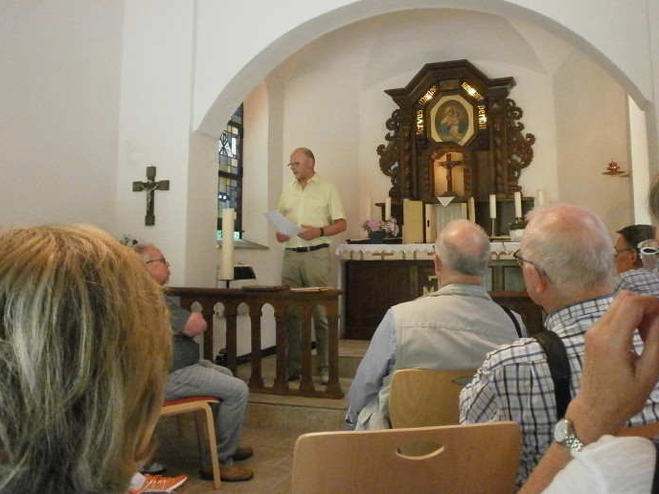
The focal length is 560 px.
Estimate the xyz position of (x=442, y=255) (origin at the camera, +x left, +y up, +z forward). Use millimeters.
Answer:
(-448, -32, 2229)

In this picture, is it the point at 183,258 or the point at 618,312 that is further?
the point at 183,258

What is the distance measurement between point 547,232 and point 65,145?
3567 mm

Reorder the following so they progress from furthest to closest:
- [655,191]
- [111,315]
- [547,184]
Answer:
[547,184] → [655,191] → [111,315]

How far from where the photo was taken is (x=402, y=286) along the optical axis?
6391 mm

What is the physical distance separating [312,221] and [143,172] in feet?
4.77

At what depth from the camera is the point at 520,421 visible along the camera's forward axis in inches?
53.1

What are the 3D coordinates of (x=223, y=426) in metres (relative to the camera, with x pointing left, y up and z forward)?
(0.58, -0.98, 3.11)

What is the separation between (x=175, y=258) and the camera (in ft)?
14.4

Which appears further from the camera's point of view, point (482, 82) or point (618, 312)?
point (482, 82)

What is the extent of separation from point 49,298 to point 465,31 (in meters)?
7.32

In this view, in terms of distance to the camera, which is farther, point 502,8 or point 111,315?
point 502,8

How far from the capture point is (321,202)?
497 cm

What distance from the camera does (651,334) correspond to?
85cm

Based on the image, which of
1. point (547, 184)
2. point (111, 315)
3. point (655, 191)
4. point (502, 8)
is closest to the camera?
point (111, 315)

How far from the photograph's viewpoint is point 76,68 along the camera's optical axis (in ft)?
13.7

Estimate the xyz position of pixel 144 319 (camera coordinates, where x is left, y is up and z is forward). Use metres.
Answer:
(0.22, -0.09, 0.69)

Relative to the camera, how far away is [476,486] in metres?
1.15

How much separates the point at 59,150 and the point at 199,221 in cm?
110

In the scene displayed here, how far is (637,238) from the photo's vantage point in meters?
3.10

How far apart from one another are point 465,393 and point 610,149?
5504 mm

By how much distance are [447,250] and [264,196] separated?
4213 mm

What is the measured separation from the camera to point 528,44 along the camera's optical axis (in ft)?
22.5
